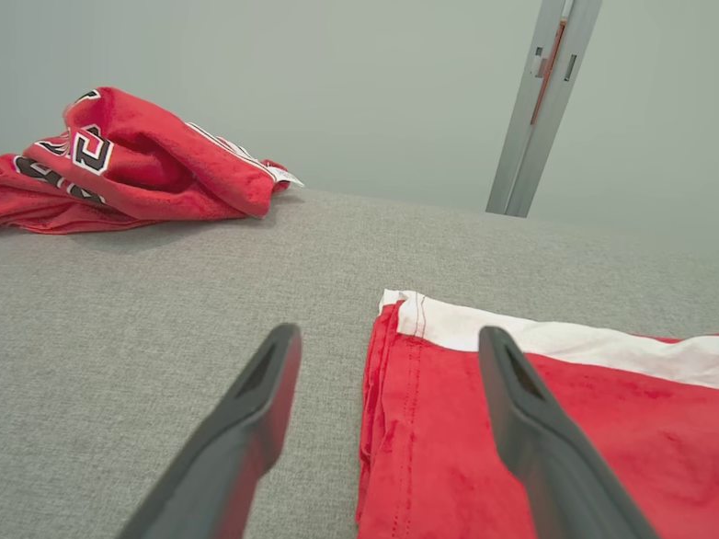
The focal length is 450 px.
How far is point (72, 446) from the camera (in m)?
0.197
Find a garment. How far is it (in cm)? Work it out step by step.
Location: (137, 168)
Endpoints: (101, 87), (115, 229)
Size in pixels = sqrt((115 - 101)^2 + (229 - 87)^2) = 143 px
Real size ≈ 10.1 cm
Distance = focal length * real size / size in pixels = 450 * 10.1 / 143 = 31.8 cm
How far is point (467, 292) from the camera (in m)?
0.317
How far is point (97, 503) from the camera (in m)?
0.180
